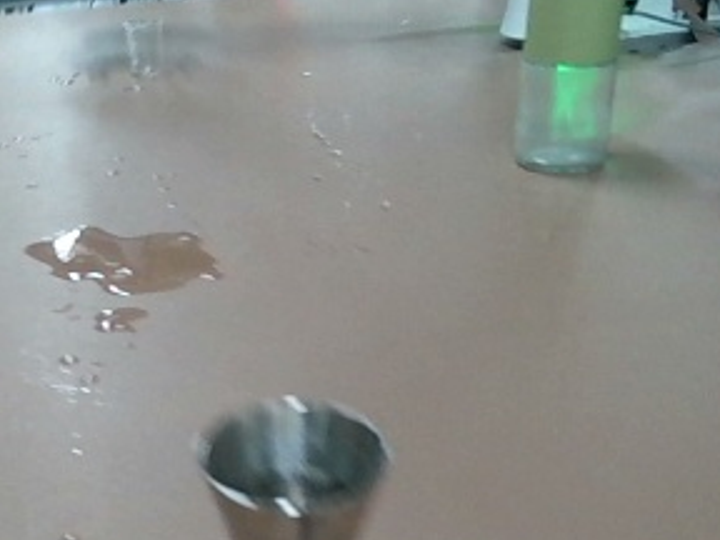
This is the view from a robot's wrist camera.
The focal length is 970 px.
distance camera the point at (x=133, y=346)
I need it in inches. About 21.5 inches
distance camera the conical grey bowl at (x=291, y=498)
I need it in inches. About 12.0 inches
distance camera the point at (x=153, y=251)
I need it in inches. About 26.8 inches
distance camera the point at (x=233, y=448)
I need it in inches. About 12.0 inches
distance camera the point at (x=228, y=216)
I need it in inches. About 29.3 inches
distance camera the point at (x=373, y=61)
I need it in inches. About 48.5 inches
